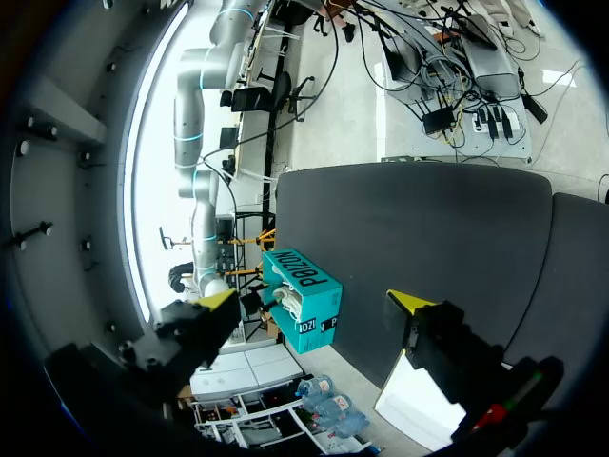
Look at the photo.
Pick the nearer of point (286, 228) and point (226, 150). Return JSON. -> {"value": "point (286, 228)"}
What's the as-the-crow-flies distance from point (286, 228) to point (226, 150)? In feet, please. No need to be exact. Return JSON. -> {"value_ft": 8}
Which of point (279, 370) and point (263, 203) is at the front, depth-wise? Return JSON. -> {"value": "point (279, 370)"}
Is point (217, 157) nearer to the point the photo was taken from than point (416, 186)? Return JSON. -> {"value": false}
